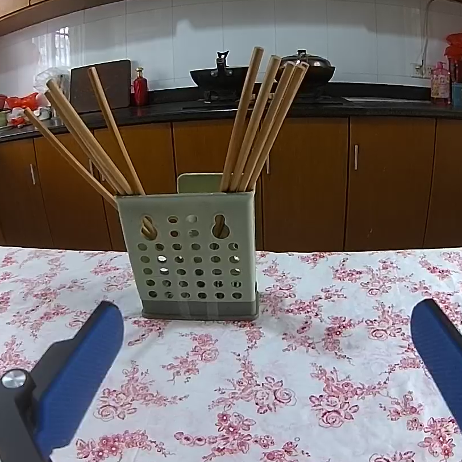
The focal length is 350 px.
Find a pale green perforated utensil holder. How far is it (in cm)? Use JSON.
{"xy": [198, 267], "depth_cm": 33.7}
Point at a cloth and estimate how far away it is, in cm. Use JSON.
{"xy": [296, 441], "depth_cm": 21.4}
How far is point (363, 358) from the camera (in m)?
0.296
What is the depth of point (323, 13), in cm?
177.6
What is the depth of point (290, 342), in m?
0.325
